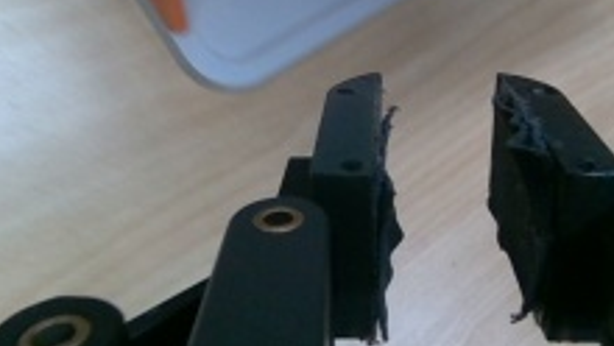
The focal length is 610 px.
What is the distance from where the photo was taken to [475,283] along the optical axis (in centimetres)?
27.7

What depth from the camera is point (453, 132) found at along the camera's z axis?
27.9 cm

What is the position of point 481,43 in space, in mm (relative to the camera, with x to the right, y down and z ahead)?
(87, -64, 288)

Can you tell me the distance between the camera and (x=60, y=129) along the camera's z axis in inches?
8.68

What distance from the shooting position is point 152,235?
0.229 meters

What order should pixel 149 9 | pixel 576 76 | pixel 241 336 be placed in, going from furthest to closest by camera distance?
pixel 576 76 > pixel 149 9 > pixel 241 336

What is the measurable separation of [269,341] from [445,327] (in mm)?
228

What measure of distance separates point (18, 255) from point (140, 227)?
0.039m

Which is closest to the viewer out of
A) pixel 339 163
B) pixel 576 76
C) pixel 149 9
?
pixel 339 163

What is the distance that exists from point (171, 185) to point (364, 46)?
0.101 meters

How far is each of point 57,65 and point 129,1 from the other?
1.38 inches

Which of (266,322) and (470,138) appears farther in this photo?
(470,138)

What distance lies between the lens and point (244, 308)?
62mm

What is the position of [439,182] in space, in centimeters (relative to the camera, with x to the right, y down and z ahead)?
(6.1, 0.4, 27.4)

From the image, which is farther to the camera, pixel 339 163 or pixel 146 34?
pixel 146 34

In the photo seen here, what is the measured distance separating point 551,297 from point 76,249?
0.178m

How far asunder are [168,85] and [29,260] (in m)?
0.076

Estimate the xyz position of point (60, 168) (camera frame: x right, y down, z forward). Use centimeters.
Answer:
(-8.4, -0.2, 22.0)

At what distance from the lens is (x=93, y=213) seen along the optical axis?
223 millimetres

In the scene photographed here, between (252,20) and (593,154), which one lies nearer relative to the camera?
(593,154)

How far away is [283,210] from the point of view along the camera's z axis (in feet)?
0.253

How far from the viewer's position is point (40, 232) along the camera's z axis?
0.712 ft

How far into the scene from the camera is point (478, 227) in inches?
11.02
